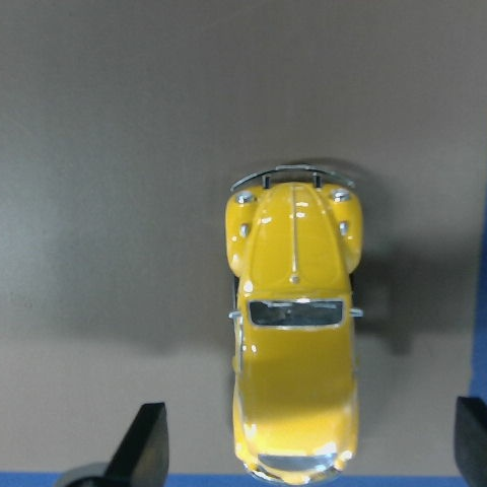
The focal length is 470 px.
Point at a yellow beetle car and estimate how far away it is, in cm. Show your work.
Location: (293, 217)
Edges: (234, 324), (353, 324)
Size in the image = 353 - 234 = 119 px
Physical size ≈ 4.0 cm
Depth = focal length × physical size / size in the image = 470 × 4.0 / 119 = 15.8 cm
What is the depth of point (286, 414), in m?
0.15
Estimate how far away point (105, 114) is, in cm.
17.4
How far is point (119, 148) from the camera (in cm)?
17.7
